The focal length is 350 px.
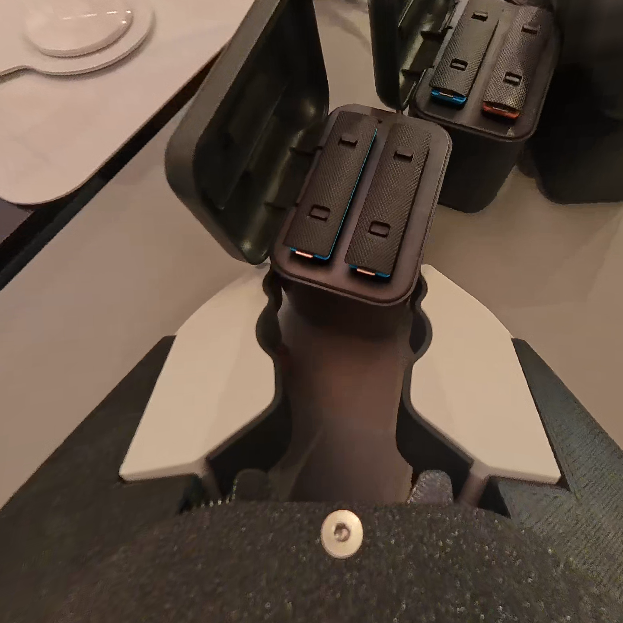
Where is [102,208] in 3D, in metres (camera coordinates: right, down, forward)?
(-0.105, -0.054, 0.189)

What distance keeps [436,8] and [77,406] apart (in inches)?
8.63

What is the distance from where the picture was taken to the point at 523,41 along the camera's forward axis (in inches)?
4.77

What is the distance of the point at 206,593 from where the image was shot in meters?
0.047

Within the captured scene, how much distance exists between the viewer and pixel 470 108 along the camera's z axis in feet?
0.385

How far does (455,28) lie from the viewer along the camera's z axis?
0.413ft

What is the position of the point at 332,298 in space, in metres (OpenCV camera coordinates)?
(0.008, -0.005, 0.111)

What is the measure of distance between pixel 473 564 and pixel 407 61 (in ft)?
0.499

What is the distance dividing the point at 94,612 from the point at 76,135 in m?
0.228

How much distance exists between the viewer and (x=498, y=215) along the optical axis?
15.9 centimetres

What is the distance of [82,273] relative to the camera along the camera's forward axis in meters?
0.178

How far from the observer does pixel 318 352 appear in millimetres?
151

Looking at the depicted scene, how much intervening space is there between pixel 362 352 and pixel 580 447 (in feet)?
0.301

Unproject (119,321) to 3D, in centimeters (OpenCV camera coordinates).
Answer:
(-8.4, 0.4, 16.8)

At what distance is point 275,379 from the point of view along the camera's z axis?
0.263 ft

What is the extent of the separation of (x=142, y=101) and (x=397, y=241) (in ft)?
0.614

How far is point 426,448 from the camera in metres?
0.069

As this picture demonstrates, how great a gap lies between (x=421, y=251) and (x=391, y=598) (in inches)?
3.34
